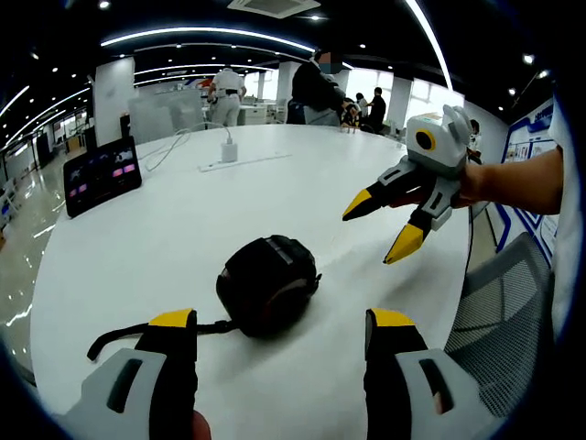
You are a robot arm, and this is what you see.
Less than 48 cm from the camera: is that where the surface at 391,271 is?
yes
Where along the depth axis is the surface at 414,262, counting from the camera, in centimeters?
about 25.9 cm
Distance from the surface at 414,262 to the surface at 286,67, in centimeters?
about 639.8 cm
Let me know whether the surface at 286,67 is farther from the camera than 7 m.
no
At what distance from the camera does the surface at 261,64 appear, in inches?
about 186.9 in
